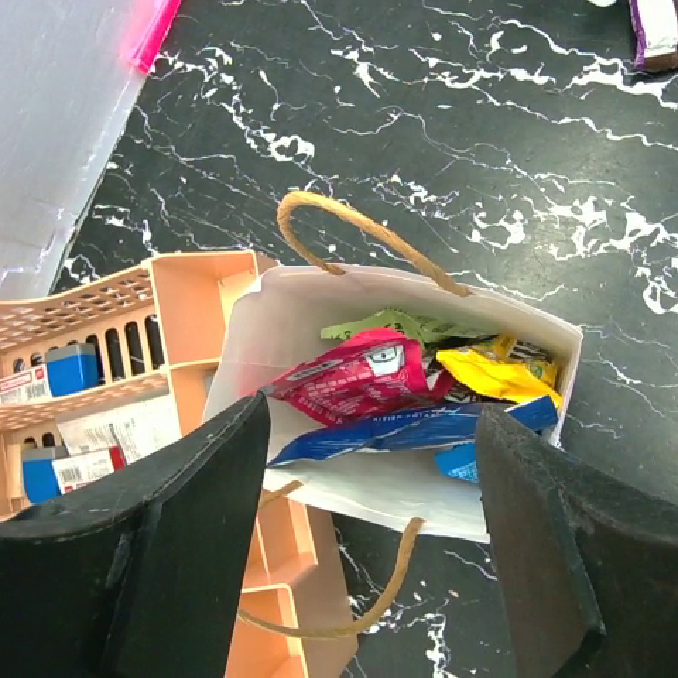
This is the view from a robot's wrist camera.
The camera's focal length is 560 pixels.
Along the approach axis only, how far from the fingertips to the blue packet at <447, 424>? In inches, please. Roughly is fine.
Approx. 2 inches.

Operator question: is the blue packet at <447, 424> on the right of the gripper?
yes

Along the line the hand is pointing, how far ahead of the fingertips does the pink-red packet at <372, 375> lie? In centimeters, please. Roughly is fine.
Still 8 centimeters.

